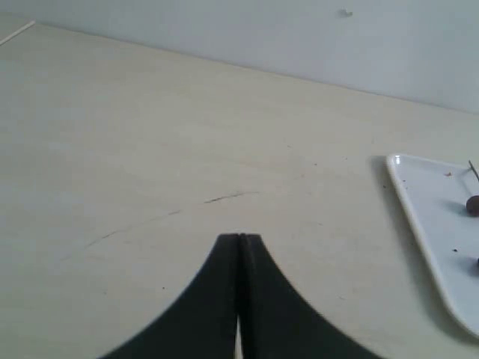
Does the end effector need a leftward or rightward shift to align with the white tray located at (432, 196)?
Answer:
right
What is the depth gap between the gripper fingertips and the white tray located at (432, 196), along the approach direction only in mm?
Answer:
329 millimeters
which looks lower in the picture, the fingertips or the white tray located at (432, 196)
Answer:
the fingertips
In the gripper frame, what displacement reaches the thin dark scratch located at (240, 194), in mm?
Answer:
right 1 millimeter, down 107 millimeters, forward 277 millimeters
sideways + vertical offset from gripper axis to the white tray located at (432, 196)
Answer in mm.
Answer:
right 247 millimeters, down 134 millimeters
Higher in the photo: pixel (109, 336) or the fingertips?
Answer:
the fingertips
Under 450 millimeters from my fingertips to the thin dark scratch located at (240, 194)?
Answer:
yes
